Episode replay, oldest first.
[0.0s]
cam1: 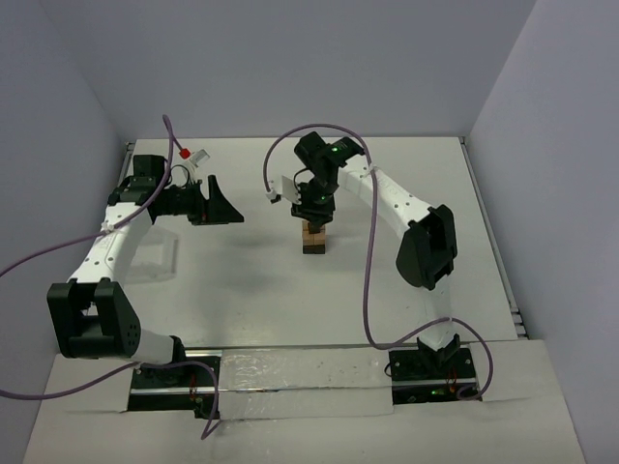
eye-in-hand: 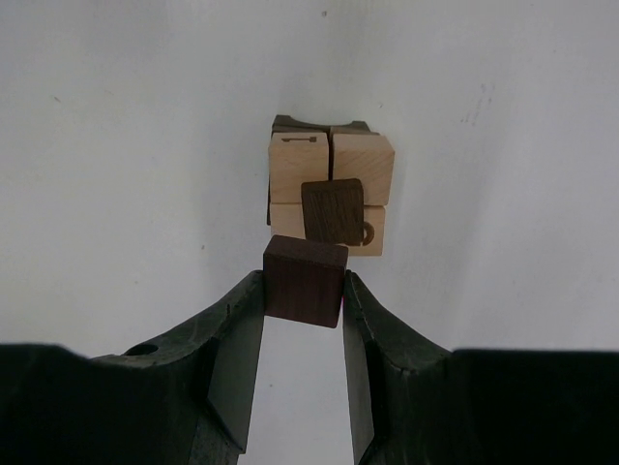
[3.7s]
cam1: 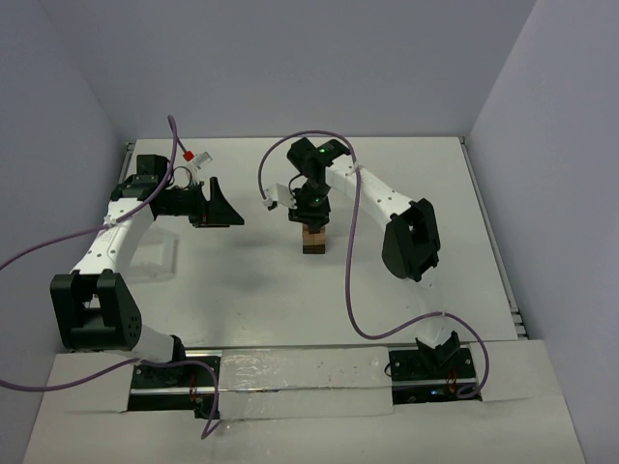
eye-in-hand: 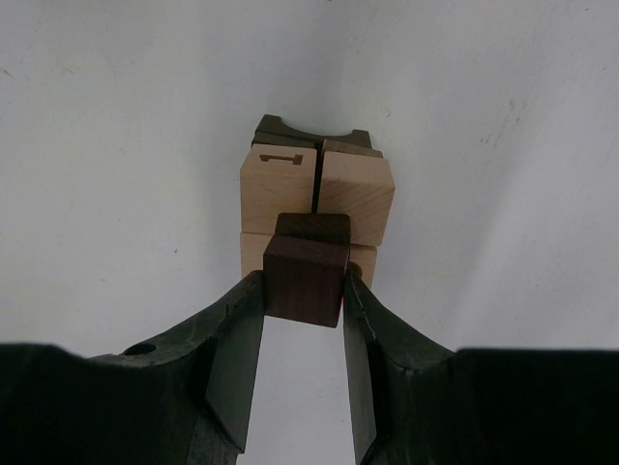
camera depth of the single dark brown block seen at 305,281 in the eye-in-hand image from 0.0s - 0.13 m
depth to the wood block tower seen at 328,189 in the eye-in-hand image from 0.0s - 0.18 m
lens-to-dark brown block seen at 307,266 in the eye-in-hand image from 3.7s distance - 0.14 m
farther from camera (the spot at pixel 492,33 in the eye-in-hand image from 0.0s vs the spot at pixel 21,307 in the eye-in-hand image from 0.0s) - The spot at pixel 21,307 in the eye-in-hand image from 0.0s
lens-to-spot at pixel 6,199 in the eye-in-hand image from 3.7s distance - 0.25 m
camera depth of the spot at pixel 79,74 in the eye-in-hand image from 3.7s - 0.20 m
